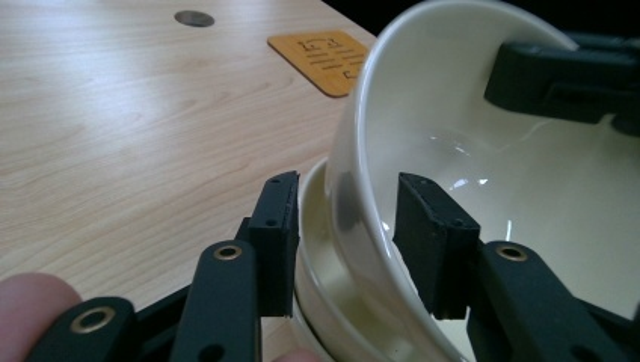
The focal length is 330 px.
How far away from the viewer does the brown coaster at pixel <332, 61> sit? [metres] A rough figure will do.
0.42 m

